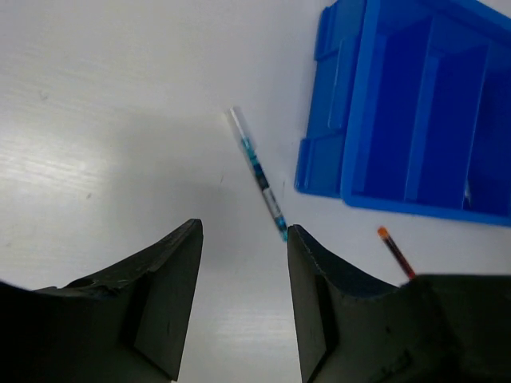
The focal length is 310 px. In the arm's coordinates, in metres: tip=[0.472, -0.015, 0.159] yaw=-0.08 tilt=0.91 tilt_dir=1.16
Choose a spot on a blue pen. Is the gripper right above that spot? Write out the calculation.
Blue pen: pixel (235, 113)
Spot straight below the gripper: (187, 206)
Error right in the image ≈ 0.043 m
Error up in the image ≈ 0.085 m
Image right, in the arm's axes = (cos(yaw), sin(yaw)) = (cos(-0.08), sin(-0.08)) = (0.997, -0.080)
Image up, in the arm's axes = (-sin(yaw), cos(yaw)) = (0.080, 0.997)
Move = error right × image right + error up × image up = 0.043 × (0.997, -0.080) + 0.085 × (0.080, 0.997) = (0.050, 0.081) m
Target = tip + move = (0.472, -0.015) + (0.050, 0.081) = (0.522, 0.066) m
Length of the move = √(0.050² + 0.081²) = 0.095 m
Lined up (within 0.02 m)? 0.095 ≥ 0.02, so no
